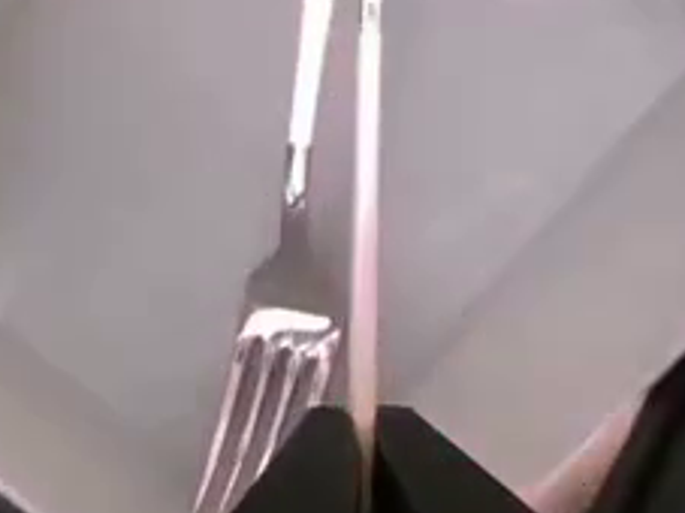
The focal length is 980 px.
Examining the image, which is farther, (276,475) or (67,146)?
(67,146)

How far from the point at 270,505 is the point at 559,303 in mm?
142

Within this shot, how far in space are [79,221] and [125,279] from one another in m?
0.017

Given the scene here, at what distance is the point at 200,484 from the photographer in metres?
0.244

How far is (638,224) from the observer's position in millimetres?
206

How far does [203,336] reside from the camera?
23.5cm

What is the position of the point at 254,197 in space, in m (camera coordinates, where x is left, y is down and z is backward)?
(0.021, -0.013, -0.226)

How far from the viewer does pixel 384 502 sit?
85mm

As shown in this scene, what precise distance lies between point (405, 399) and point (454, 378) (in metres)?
0.015

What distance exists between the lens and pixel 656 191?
8.21 inches

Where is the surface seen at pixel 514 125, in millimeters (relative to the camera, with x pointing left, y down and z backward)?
(-37, -29, -221)

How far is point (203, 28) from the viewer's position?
0.217m

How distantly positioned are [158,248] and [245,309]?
0.025 m

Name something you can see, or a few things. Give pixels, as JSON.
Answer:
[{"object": "orange fork", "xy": [363, 191]}]

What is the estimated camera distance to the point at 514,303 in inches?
8.81

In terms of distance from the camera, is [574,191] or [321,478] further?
[574,191]

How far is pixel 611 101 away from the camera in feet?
0.719
